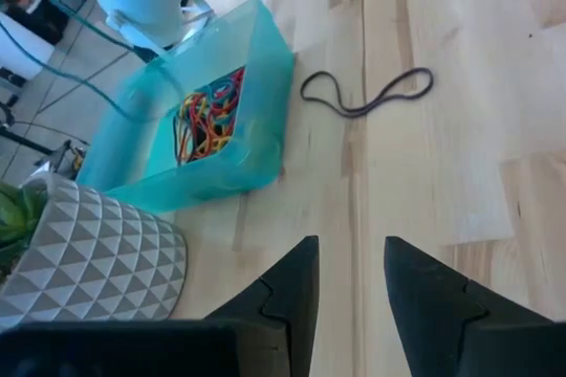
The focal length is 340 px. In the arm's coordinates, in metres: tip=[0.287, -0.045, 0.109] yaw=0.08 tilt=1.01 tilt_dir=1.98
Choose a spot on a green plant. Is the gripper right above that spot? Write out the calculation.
Green plant: at (15, 204)
Going straight down, the gripper lands at: (430, 319)
Gap right in the image ~ -0.249 m
Gap up in the image ~ 0.079 m
Image right, in the arm's axes = (cos(yaw), sin(yaw)) = (cos(0.08), sin(0.08)) = (0.997, 0.080)
Image up, in the arm's axes = (-sin(yaw), cos(yaw)) = (-0.080, 0.997)
Move = gap right * image right + gap up * image up = -0.249 * (0.997, 0.080) + 0.079 * (-0.080, 0.997) = (-0.255, 0.059) m
Goal = tip + move = (0.287, -0.045) + (-0.255, 0.059) = (0.032, 0.014) m
Distance to move = sqrt((-0.255)**2 + 0.059**2) = 0.262 m
Lined up (within 0.02 m)? 0.262 >= 0.02, so no
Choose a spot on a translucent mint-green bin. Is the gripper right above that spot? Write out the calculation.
Translucent mint-green bin: at (131, 171)
Going straight down, the gripper lands at: (430, 319)
Gap right in the image ~ -0.356 m
Gap up in the image ~ 0.226 m
Image right, in the arm's axes = (cos(yaw), sin(yaw)) = (cos(0.08), sin(0.08)) = (0.997, 0.080)
Image up, in the arm's axes = (-sin(yaw), cos(yaw)) = (-0.080, 0.997)
Move = gap right * image right + gap up * image up = -0.356 * (0.997, 0.080) + 0.226 * (-0.080, 0.997) = (-0.373, 0.197) m
Goal = tip + move = (0.287, -0.045) + (-0.373, 0.197) = (-0.086, 0.152) m
Distance to move = sqrt((-0.373)**2 + 0.197**2) = 0.422 m
Lined up (within 0.02 m)? 0.422 >= 0.02, so no
